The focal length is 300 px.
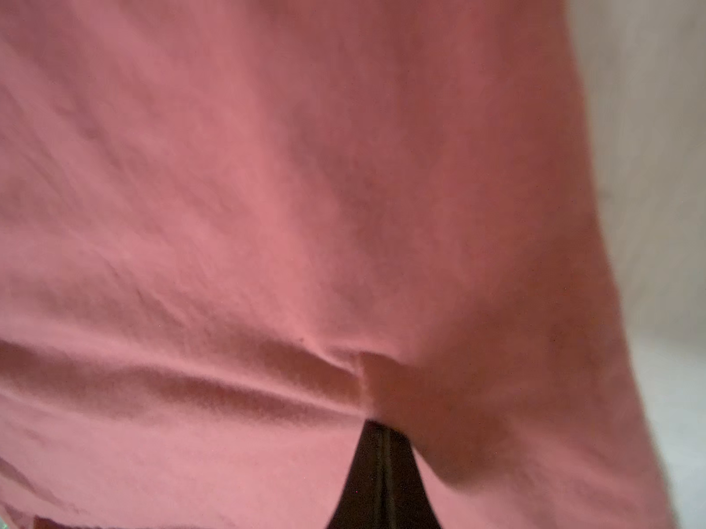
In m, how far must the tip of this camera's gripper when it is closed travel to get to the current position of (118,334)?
0.088

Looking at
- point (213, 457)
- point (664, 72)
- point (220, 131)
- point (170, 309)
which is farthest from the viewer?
point (213, 457)

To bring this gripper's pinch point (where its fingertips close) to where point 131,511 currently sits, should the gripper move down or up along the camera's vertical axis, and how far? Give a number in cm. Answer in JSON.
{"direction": "down", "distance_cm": 7.6}

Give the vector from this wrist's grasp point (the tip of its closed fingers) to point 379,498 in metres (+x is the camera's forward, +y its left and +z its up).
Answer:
(-0.034, 0.003, 0.004)

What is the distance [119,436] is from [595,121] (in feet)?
0.627

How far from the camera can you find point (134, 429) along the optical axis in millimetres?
130

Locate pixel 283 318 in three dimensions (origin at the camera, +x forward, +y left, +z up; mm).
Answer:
(86, 19, -14)

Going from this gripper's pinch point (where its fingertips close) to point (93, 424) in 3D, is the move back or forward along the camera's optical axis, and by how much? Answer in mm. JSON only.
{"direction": "forward", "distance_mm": 43}

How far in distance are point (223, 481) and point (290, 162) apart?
140mm

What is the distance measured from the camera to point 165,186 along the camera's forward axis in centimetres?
7.3

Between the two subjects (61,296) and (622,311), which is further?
(61,296)

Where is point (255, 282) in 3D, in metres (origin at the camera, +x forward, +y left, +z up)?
(0.081, 0.025, -0.004)

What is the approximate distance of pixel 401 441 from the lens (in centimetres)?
8.0

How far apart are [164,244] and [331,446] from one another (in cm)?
8.1

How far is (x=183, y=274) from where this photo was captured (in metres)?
0.084

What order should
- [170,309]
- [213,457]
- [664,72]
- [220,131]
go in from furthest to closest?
[213,457] > [170,309] > [220,131] > [664,72]

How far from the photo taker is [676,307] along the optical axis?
0.054m

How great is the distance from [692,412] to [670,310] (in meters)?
0.028

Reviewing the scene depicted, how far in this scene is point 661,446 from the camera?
0.069 meters

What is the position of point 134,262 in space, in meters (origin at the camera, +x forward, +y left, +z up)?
(0.086, 0.058, 0.001)

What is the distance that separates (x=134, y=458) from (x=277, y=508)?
68 millimetres

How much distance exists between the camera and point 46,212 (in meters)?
0.086

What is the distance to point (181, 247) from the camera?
0.080 meters

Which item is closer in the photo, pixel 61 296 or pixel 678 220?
pixel 678 220

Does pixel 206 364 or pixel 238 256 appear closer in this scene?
pixel 238 256

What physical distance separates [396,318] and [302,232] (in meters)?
0.032

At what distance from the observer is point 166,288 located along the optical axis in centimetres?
8.8
